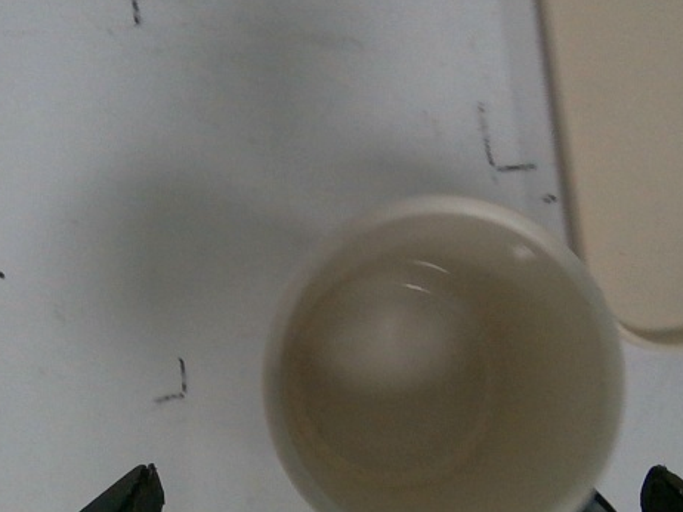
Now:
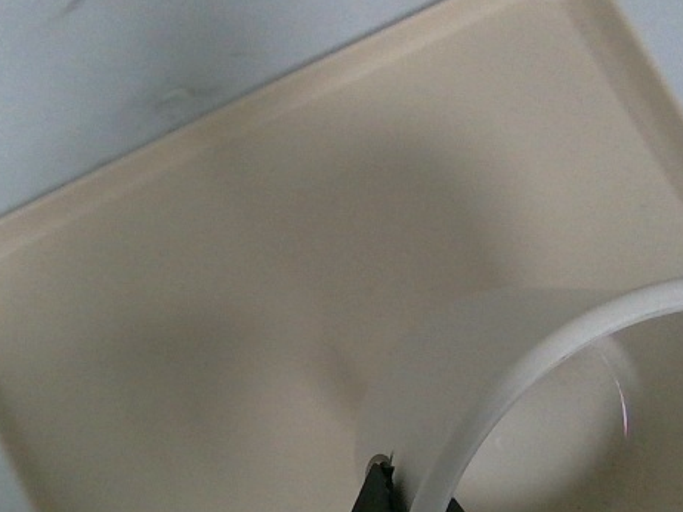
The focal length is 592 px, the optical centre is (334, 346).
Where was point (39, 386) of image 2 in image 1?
[572, 4]
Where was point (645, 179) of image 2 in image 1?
out of view
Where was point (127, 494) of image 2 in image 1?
[614, 119]
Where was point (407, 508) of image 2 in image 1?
on the gripper
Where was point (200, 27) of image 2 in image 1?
out of view
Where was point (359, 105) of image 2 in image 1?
out of view
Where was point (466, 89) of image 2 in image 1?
out of view
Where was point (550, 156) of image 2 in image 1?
out of view
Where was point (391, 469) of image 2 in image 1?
on the gripper
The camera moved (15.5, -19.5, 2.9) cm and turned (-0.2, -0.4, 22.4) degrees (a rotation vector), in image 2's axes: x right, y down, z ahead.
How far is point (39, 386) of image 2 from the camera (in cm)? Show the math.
In image 1: (572, 4)
Lens distortion: small
With the camera's turn undone = (572, 4) rotated by (0.2, 0.4, -22.4) degrees = (428, -65)
Disparity in y = -65 - 386 = -451 px
Pixels from centre = -65 - 346 = -411 px
Depth = (focal length * move down - pixels from centre * move ahead) / disparity = (592 * (-19.5) - (-411) * 2.9) / (-451) = (-11544 - (-1191.9)) / (-451) = -10352.1 / (-451) = 23.0 cm
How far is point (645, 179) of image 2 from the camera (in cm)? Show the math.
In image 1: out of view, so can't triangulate
Estimated depth ≈ 24.3 cm
